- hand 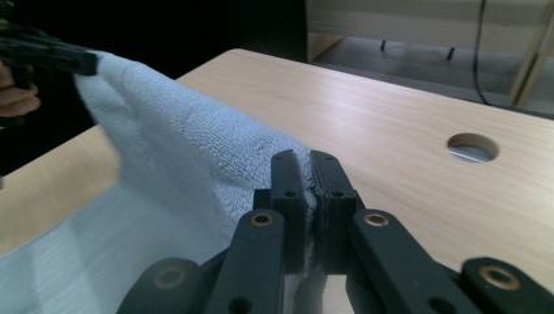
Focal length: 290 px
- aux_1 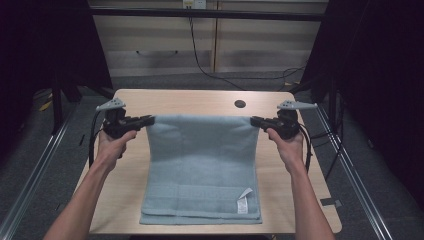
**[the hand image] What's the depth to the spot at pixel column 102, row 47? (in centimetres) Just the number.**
80.6

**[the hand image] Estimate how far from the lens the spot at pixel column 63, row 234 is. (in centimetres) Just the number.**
34.9

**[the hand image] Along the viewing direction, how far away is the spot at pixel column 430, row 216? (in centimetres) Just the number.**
26.8

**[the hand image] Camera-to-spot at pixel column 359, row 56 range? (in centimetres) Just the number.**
185.0

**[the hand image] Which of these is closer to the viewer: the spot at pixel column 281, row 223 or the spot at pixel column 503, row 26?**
spot at pixel column 281, row 223

